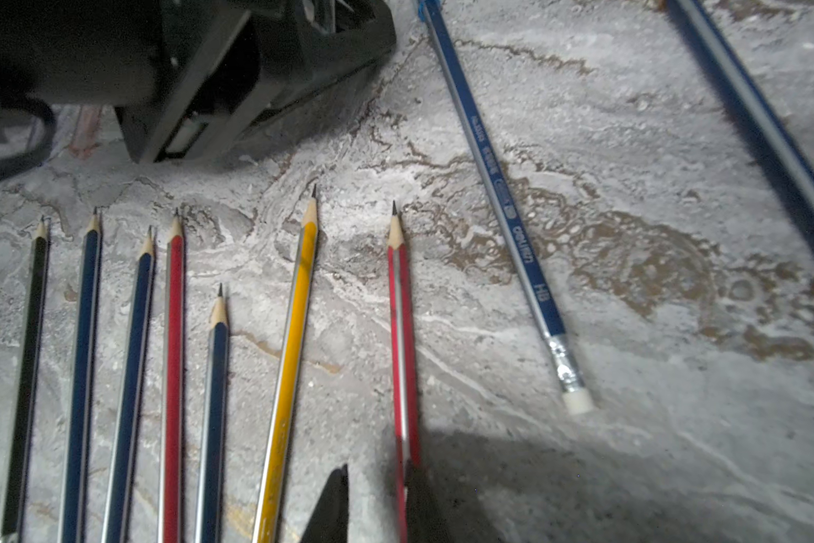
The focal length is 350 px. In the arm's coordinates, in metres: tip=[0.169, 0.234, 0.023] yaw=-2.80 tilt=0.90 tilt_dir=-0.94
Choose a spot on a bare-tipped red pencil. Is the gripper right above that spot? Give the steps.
Bare-tipped red pencil: pixel (404, 365)
Spot straight below the gripper: (398, 485)
Offset right in the image ≈ 0.004 m
Offset up in the image ≈ 0.034 m
Image right, in the arm's axes = (cos(yaw), sin(yaw)) = (cos(-2.80), sin(-2.80)) = (-0.942, -0.335)
Image up, in the arm's axes = (-sin(yaw), cos(yaw)) = (0.335, -0.942)
Move = offset right × image right + offset up × image up = 0.004 × (-0.942, -0.335) + 0.034 × (0.335, -0.942) = (0.008, -0.033) m
New position = tip + move = (0.169, 0.234) + (0.008, -0.033) = (0.177, 0.201) m
Length of the move = √(0.008² + (-0.033)²) = 0.034 m
Lined up (within 0.02 m)? 0.034 ≥ 0.02, so no
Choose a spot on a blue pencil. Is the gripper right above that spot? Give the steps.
Blue pencil: pixel (121, 470)
Spot straight below the gripper: (398, 485)
Offset right in the image ≈ -0.119 m
Offset up in the image ≈ 0.001 m
Image right, in the arm's axes = (cos(yaw), sin(yaw)) = (cos(-2.80), sin(-2.80)) = (-0.942, -0.335)
Image up, in the arm's axes = (-sin(yaw), cos(yaw)) = (0.335, -0.942)
Move = offset right × image right + offset up × image up = -0.119 × (-0.942, -0.335) + 0.001 × (0.335, -0.942) = (0.112, 0.039) m
New position = tip + move = (0.169, 0.234) + (0.112, 0.039) = (0.281, 0.273) m
Length of the move = √(0.112² + 0.039²) = 0.119 m
Lined up (within 0.02 m)? 0.119 ≥ 0.02, so no
